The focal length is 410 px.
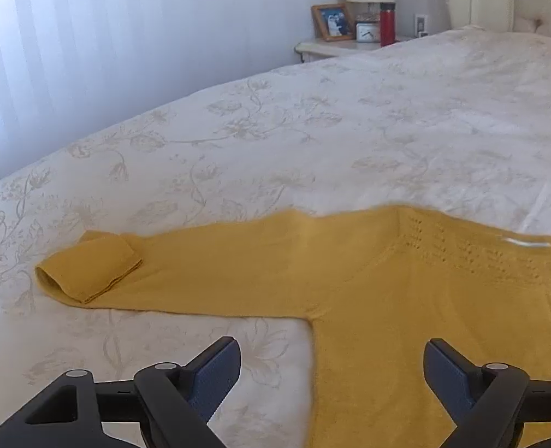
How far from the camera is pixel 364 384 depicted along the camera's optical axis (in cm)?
25.8

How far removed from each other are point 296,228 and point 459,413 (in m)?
0.318

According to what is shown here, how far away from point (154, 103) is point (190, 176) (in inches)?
36.57

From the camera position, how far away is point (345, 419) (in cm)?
23.8

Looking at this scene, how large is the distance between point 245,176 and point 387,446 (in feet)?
1.235

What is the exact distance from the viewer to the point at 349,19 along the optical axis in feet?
5.044

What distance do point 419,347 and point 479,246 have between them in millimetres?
145

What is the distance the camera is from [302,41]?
1586mm

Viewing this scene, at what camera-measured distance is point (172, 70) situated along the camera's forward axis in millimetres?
1323

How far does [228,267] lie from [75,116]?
1091 mm

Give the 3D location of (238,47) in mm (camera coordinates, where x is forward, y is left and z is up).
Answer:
(1432, 157, 672)

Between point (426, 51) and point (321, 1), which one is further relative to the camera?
point (321, 1)

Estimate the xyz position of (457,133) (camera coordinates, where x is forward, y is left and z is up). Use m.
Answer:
(0.568, -0.278, 0.146)

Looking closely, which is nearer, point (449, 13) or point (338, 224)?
point (338, 224)

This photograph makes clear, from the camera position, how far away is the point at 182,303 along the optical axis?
1.132 ft

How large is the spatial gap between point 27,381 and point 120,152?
0.385 m

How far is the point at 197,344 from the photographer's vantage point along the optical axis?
0.306 meters

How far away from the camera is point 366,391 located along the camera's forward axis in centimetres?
25.4

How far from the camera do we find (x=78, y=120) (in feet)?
3.908

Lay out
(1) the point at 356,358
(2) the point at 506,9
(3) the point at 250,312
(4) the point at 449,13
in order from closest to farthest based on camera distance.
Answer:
1. (1) the point at 356,358
2. (3) the point at 250,312
3. (2) the point at 506,9
4. (4) the point at 449,13

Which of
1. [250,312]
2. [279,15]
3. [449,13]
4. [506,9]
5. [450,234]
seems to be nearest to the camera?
[250,312]

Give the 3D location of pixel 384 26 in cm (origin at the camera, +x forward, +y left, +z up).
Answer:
(132.2, -37.6, 73.7)

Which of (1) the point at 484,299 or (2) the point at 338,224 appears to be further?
(2) the point at 338,224
